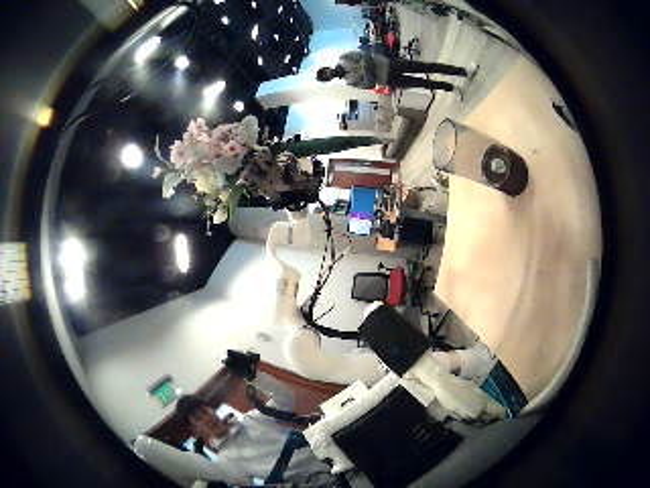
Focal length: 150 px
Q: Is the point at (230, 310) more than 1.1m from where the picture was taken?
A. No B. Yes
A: B.
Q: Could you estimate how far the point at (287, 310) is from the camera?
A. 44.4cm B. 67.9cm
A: A.
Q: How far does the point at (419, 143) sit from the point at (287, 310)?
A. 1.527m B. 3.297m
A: B.
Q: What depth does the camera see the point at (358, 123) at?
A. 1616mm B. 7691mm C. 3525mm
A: C.
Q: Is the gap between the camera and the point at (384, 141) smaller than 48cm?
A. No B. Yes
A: B.
